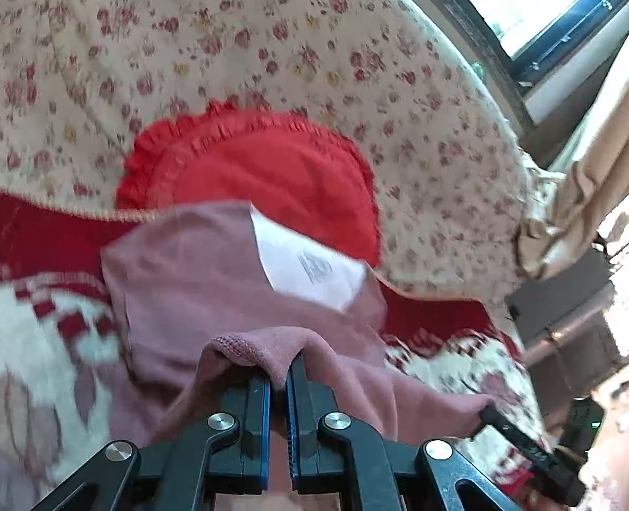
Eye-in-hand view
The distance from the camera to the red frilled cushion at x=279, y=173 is 16 inches.
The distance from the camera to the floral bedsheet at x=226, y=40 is 16 inches.
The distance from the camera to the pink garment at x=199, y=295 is 12 inches.
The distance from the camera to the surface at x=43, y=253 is 9 inches.
